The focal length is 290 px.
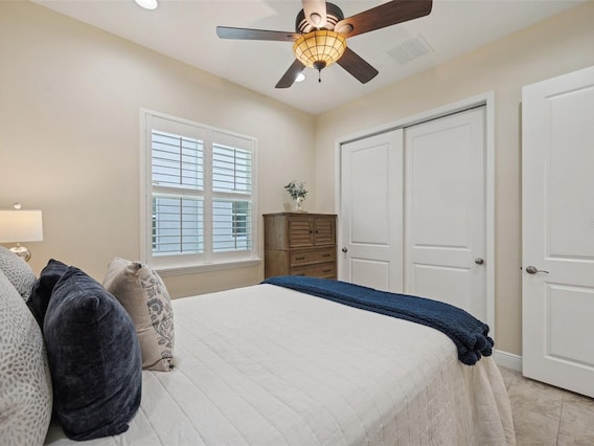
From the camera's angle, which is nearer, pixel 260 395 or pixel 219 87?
pixel 260 395

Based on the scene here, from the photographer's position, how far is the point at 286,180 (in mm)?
3863

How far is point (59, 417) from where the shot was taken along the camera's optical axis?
0.66 meters

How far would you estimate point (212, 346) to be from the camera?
1208 millimetres

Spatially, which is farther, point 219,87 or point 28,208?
point 219,87

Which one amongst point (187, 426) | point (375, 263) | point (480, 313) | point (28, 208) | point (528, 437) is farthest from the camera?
point (375, 263)

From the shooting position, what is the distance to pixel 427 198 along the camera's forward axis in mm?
3125

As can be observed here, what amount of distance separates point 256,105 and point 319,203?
1605 mm

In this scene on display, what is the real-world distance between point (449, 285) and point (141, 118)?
11.2 feet

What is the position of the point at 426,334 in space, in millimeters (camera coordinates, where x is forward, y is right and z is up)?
(1272, 567, -489)

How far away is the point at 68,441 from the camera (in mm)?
650

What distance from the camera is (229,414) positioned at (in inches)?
30.6

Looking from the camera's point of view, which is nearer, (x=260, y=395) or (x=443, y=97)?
(x=260, y=395)

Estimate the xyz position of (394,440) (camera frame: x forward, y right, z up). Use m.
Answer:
(0.89, 0.30, -0.67)

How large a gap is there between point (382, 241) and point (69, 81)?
134 inches

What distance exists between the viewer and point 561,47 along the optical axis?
2319mm

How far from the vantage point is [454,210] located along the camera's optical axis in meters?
2.93

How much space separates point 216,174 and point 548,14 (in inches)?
127

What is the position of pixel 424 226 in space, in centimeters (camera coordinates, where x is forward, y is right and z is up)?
(315, 138, -4)

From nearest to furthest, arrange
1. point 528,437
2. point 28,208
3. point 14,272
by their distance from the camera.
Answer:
point 14,272, point 528,437, point 28,208

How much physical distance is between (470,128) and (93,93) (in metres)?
3.45

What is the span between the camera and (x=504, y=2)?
2195mm

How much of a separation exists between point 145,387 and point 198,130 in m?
2.67
